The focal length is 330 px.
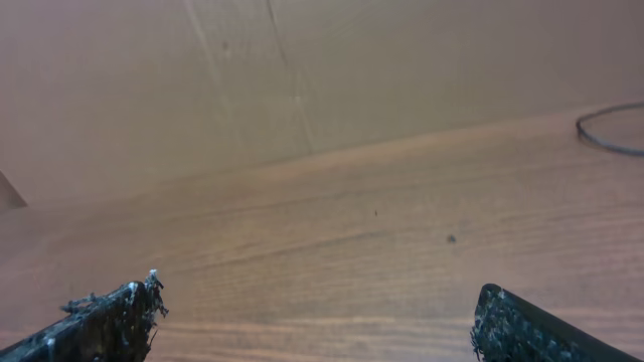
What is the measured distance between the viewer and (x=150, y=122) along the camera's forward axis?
0.676 m

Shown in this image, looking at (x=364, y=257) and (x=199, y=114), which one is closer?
(x=364, y=257)

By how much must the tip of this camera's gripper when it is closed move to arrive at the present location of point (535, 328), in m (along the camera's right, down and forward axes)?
(0.047, -0.003, -0.025)

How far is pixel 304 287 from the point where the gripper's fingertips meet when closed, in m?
0.260

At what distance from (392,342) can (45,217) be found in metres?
0.856

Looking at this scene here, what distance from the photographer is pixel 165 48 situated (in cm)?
59.4

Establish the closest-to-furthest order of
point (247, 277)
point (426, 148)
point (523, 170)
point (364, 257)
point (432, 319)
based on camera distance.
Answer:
1. point (432, 319)
2. point (364, 257)
3. point (247, 277)
4. point (523, 170)
5. point (426, 148)

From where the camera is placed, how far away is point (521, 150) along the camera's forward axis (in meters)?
0.451

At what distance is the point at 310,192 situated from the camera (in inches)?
20.21

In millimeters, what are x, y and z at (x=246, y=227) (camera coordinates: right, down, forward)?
(-106, 71, 476)

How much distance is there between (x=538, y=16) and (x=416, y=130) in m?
0.236

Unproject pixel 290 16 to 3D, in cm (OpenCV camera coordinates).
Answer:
(-4.7, -26.5, 52.9)

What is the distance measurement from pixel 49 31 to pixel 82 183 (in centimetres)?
35.0

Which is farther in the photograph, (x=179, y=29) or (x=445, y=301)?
(x=179, y=29)

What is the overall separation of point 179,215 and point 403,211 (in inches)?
15.14

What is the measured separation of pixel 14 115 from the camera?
0.735 m

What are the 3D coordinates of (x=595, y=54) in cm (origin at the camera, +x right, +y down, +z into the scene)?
(40.6, -18.3, 47.6)

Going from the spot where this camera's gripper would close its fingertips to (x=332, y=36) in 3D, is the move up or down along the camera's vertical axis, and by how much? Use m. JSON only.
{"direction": "up", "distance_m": 0.268}

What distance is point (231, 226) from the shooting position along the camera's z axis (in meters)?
0.490

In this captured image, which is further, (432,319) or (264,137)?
(264,137)

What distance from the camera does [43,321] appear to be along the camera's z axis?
415 millimetres

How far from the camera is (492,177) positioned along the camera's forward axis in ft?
1.366

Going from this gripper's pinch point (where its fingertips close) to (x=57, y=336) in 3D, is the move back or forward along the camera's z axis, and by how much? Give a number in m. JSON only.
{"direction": "back", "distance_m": 0.035}

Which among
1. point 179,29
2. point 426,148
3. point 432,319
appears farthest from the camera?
point 179,29

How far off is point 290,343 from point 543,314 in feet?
0.840

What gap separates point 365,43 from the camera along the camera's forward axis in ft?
1.731

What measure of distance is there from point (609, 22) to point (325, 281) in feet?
1.735
